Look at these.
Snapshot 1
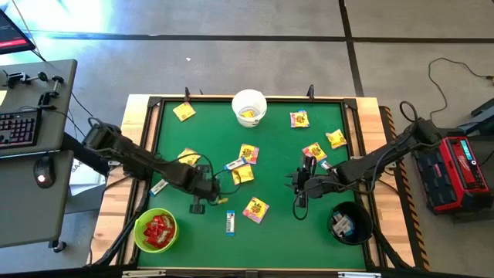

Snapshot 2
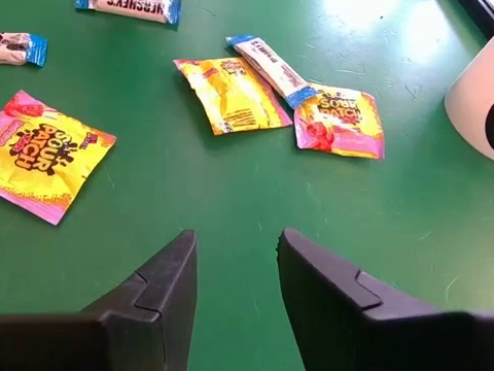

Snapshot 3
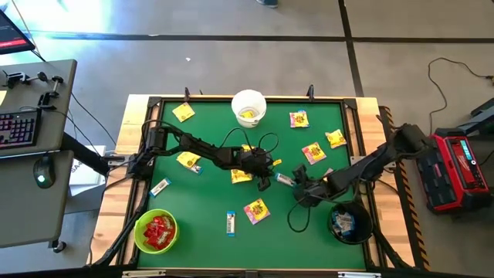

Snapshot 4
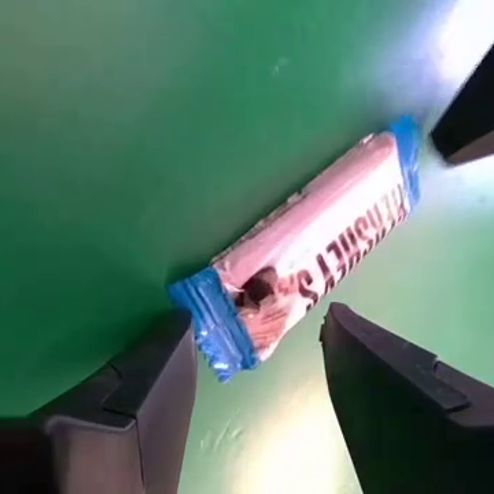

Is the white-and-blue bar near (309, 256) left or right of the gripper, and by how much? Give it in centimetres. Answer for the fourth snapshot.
1.1 centimeters to the right.
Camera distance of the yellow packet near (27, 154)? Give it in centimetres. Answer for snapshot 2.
21.5 centimeters.
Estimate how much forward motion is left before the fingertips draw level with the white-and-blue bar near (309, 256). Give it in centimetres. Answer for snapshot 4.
Looks like 0.6 centimeters.
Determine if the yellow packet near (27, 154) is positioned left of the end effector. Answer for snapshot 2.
yes
